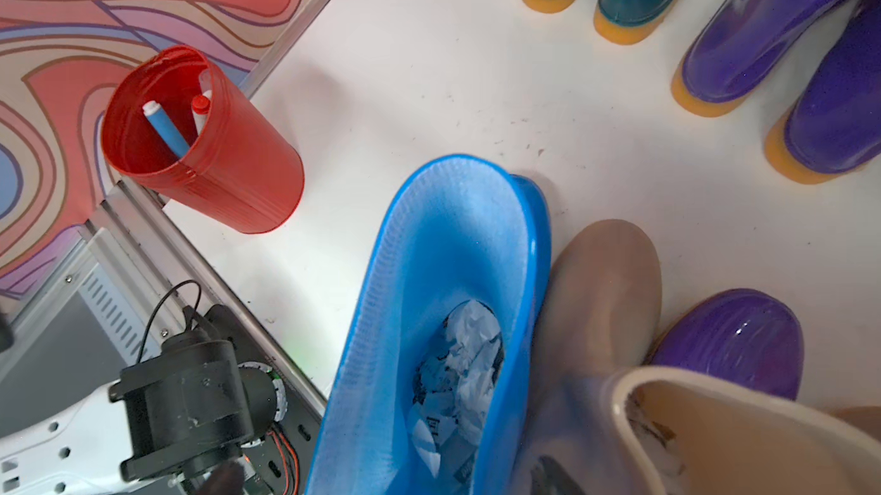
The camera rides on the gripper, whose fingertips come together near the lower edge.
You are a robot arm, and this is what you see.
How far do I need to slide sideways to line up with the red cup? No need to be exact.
left by 14 centimetres
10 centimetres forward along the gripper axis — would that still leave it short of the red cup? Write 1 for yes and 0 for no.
1
